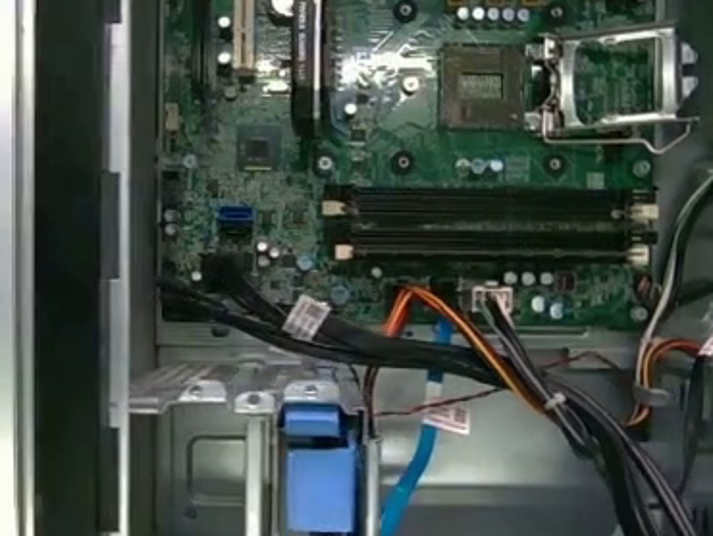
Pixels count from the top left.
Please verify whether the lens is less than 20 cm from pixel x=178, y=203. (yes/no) No.
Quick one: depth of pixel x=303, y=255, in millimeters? 377 mm, roughly.
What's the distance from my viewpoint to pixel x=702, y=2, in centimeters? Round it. It's about 36 cm away.
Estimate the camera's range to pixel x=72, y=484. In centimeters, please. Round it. The camera is 22 cm from pixel x=72, y=484.
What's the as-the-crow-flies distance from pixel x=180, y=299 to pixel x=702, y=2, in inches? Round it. 11 in or so.
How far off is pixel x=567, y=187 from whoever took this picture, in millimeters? Somewhere near 387 mm.
